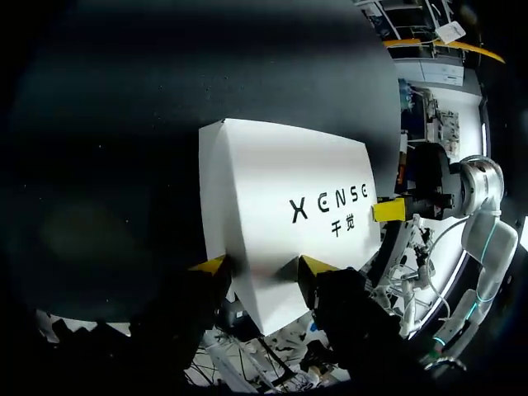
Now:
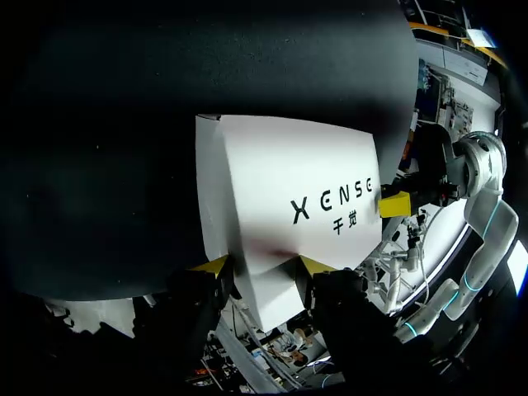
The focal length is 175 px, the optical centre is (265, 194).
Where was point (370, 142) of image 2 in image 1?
[362, 150]
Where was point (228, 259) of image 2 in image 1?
[226, 259]
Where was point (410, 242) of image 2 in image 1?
[419, 261]
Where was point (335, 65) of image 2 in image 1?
[319, 85]
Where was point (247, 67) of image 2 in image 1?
[239, 86]
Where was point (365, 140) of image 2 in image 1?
[357, 149]
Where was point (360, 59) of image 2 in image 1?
[342, 79]
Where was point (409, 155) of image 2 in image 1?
[405, 178]
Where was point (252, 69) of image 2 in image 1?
[244, 88]
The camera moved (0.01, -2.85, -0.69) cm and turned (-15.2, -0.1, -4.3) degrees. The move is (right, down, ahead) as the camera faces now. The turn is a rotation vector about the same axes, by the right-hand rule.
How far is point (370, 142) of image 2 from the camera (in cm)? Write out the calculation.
Same point in image 1: (362, 150)
Lens distortion: too large to triangulate
Depth by eye ≈ 16.4 cm
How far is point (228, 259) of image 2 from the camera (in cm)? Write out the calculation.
Same point in image 1: (226, 259)
Lens distortion: too large to triangulate
Depth by eye ≈ 9.9 cm
